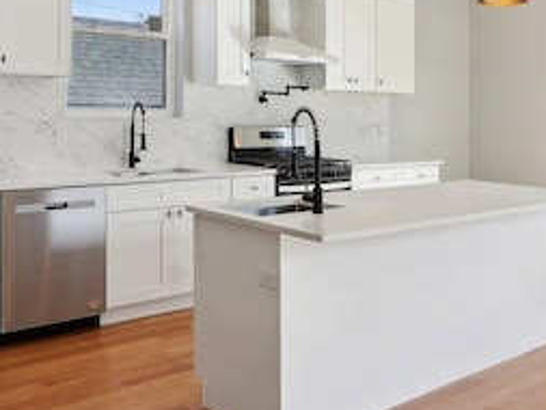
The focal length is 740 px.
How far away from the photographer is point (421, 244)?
3487 millimetres

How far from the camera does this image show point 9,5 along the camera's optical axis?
429 centimetres

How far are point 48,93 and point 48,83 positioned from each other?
70 millimetres

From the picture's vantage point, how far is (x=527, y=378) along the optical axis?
3780mm

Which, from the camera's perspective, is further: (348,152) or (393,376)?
(348,152)

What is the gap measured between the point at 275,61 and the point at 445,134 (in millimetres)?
2444

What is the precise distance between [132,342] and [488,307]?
6.64 feet

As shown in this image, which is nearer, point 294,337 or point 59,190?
point 294,337

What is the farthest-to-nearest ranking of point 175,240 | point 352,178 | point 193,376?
point 352,178
point 175,240
point 193,376

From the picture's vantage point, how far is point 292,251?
2.96 m

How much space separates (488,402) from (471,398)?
9 centimetres

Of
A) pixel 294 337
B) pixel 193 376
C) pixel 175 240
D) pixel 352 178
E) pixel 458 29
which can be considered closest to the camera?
pixel 294 337

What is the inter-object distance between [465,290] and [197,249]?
1363 mm

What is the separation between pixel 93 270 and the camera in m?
4.56

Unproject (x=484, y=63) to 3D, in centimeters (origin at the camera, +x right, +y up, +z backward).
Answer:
(219, 146, -744)

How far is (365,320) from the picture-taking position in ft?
10.8

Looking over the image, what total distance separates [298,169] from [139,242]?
135cm

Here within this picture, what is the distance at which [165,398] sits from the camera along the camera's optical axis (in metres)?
3.61

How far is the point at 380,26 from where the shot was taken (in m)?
6.21

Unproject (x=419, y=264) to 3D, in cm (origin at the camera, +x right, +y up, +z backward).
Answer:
(70, -28, -350)

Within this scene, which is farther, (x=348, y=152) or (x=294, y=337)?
(x=348, y=152)

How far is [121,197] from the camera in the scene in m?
4.63

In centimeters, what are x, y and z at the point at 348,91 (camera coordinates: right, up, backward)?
(66, 98, -631)
